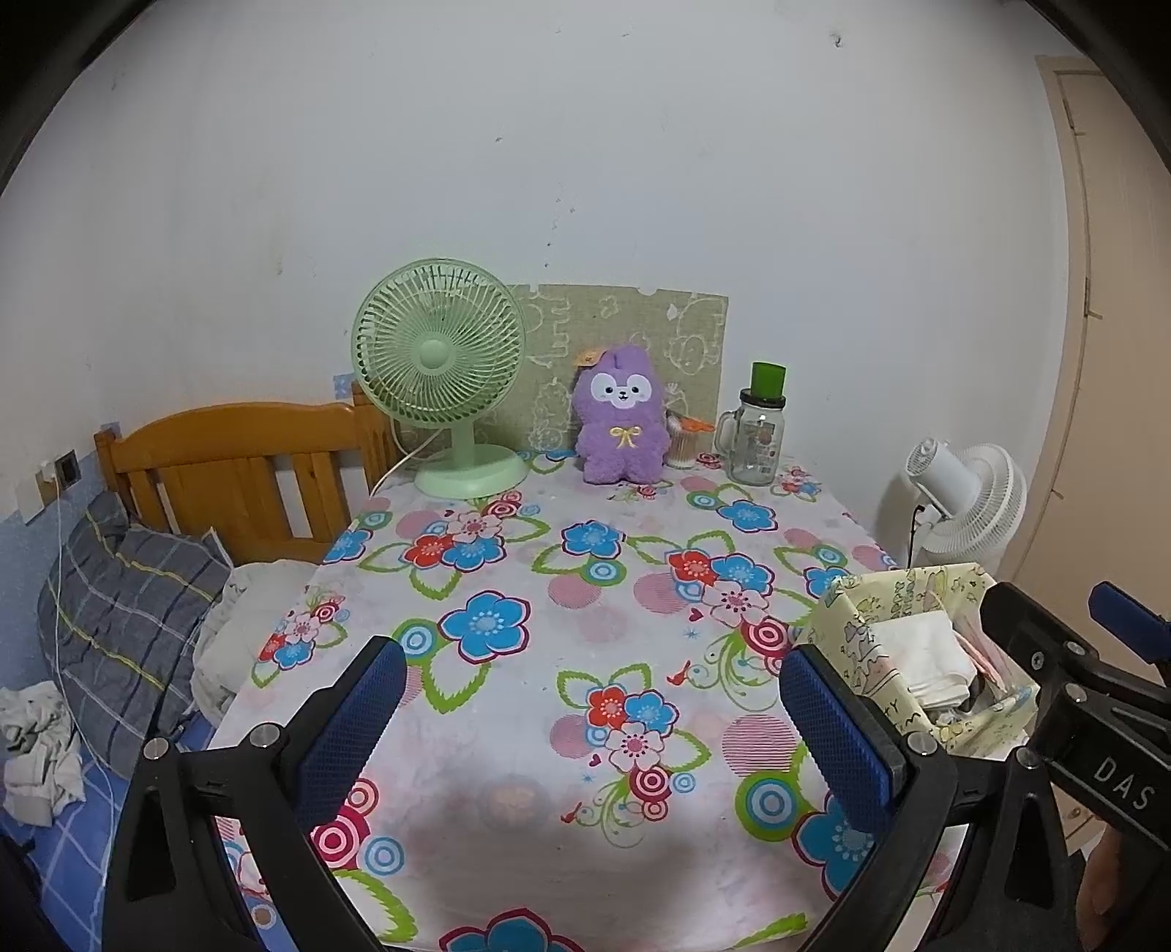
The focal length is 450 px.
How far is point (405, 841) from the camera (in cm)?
20.7
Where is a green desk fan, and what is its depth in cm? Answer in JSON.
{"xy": [437, 342], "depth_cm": 46.5}
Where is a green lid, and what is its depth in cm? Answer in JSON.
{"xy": [766, 375], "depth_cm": 60.5}
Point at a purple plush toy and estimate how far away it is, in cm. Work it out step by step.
Pixel: (623, 438)
Opposite edges: (580, 418), (663, 412)
Size in pixels = √((663 − 580)² + (418 − 412)²) = 83 px
Real size ≈ 12.7 cm
Depth = focal length × real size / size in pixels = 450 × 12.7 / 83 = 68.9 cm
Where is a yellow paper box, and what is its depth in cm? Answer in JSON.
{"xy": [921, 593], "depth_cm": 31.0}
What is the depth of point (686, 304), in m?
0.679
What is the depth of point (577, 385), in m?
0.682
